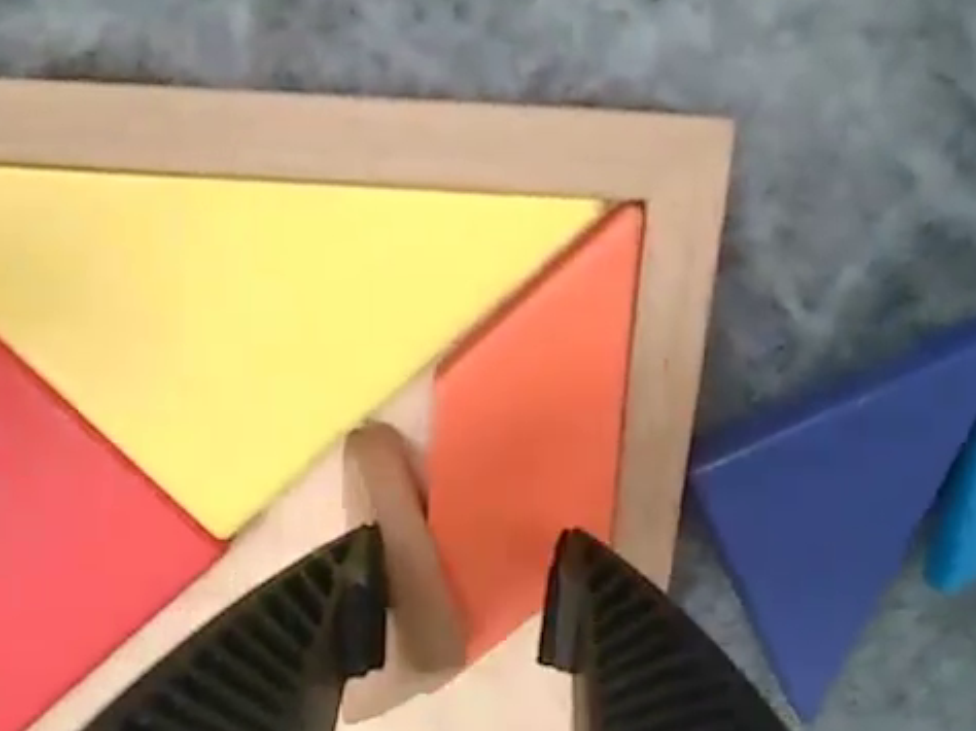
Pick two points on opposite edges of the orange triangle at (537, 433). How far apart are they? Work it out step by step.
Actual size ≈ 2.6 cm
Edge pixels: (431, 423), (618, 442)
Size in the image = √((618 - 431)² + (442 - 423)²) = 188 px
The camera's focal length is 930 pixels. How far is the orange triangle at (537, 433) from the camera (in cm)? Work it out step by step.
Distance = focal length · actual size / size in the image = 930 · 2.6 / 188 = 12.9 cm
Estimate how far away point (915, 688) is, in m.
0.15
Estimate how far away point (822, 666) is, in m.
0.14
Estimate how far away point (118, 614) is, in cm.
13.8
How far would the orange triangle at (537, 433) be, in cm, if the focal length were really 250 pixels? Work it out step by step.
Distance = focal length · actual size / size in the image = 250 · 2.6 / 188 = 3.5 cm
